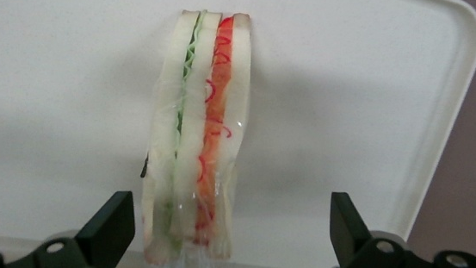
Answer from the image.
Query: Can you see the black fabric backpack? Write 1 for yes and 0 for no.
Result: 0
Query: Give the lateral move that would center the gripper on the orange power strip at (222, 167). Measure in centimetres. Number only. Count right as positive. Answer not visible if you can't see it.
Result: not visible
